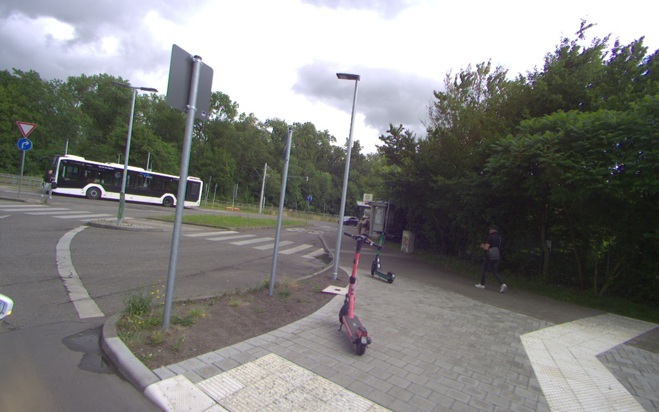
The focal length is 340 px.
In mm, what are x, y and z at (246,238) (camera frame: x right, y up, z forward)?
(-4007, -1052, 16114)

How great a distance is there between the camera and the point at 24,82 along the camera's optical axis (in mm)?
58608

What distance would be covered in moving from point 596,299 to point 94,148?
78.4m

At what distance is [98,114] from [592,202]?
7687cm

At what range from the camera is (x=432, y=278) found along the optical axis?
35.3 ft

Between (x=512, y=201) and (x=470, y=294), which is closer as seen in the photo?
(x=470, y=294)

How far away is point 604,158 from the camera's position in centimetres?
833

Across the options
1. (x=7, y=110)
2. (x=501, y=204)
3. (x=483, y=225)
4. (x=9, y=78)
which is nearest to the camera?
(x=501, y=204)

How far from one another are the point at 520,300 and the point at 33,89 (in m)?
76.6

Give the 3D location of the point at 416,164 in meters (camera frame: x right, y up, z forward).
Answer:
(4.34, 2.49, 17.22)

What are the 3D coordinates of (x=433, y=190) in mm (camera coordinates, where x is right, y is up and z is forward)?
(4994, 1157, 16505)

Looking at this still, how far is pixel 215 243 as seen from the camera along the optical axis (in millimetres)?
12765

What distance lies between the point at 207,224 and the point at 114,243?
8.60 m

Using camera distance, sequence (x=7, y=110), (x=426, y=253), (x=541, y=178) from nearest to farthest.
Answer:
(x=541, y=178), (x=426, y=253), (x=7, y=110)

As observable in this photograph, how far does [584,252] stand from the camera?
12646mm

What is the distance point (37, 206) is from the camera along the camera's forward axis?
16.2 meters

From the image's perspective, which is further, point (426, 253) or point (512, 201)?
point (426, 253)

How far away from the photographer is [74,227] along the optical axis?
11.7 metres

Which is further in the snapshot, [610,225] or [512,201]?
[512,201]

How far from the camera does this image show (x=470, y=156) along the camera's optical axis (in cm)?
1416

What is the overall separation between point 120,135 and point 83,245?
49.7 meters

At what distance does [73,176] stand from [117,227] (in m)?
18.2

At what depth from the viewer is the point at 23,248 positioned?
24.1 feet
